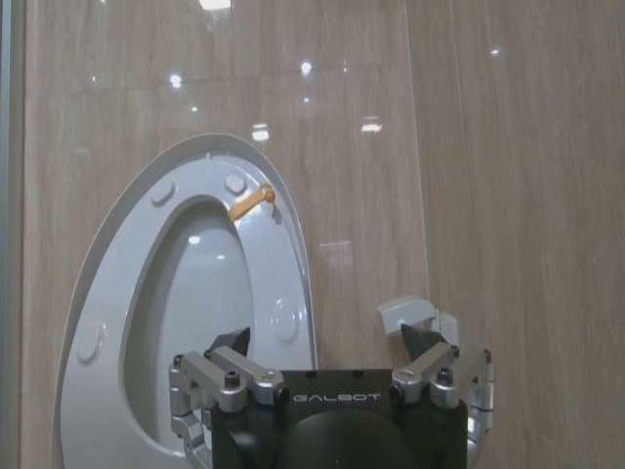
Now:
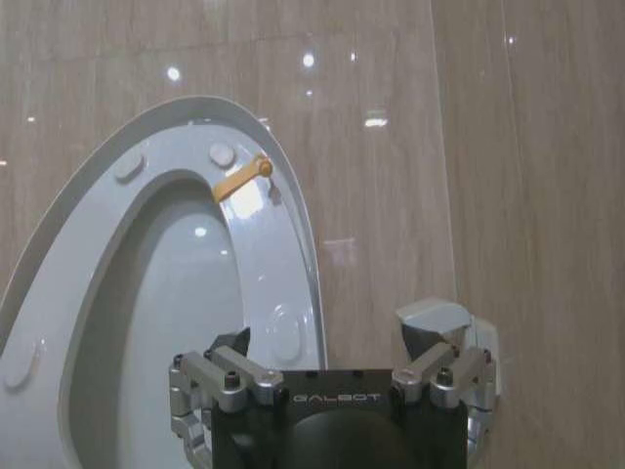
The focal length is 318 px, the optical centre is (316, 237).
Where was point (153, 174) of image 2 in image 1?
[182, 198]
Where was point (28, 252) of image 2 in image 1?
[87, 260]
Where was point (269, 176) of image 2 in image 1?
[272, 201]
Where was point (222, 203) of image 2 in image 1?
[236, 222]
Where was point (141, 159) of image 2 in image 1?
[171, 186]
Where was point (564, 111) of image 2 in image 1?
[493, 154]
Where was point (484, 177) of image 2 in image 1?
[447, 196]
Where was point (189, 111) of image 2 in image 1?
[207, 146]
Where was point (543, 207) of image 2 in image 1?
[482, 224]
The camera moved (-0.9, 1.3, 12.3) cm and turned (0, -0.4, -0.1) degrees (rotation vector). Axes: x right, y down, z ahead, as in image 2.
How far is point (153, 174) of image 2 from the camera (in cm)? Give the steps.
In image 1: (182, 198)
Lens distortion: small, but non-square pixels can throw off triangulation
Estimated depth ≈ 43.4 cm
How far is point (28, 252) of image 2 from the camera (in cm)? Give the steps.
In image 1: (87, 260)
Lens distortion: small
Without the rotation = (87, 260) rotated by (0, 0.4, 0.1) degrees = (90, 259)
Disparity in x = 90 - 28 = 62 px
Pixels from centre = 90 - 316 = -226 px
Depth = (focal length * move right - pixels from centre * move ahead) / disparity = (318 * (-0.9) - (-226) * 12.3) / 62 = (-286.2 - (-2779.8)) / 62 = 2493.6 / 62 = 40.2 cm
